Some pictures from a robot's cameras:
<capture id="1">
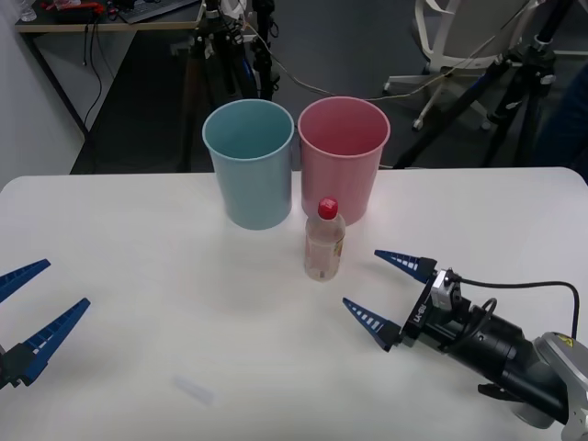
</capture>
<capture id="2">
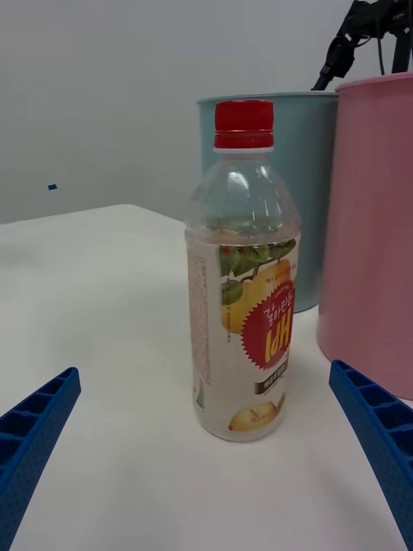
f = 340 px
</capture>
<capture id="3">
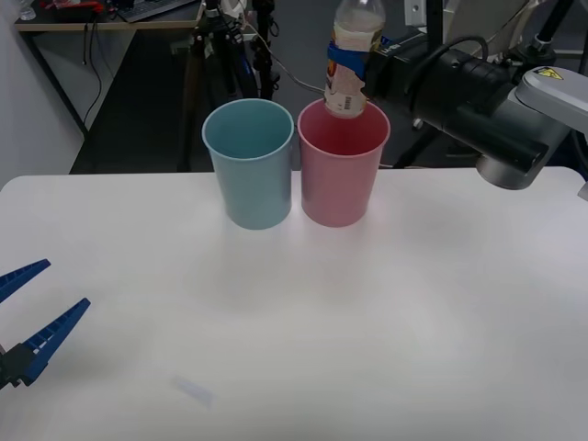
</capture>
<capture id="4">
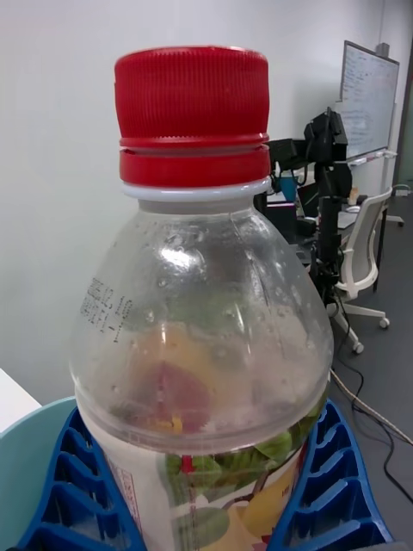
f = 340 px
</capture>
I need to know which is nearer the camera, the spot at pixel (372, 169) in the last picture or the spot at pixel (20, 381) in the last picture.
the spot at pixel (20, 381) in the last picture
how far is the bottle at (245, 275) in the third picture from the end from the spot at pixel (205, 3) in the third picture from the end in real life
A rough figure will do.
about 168cm
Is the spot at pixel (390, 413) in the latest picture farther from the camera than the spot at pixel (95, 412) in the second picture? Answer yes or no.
yes
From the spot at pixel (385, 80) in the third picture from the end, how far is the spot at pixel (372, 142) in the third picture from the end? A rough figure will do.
about 3cm
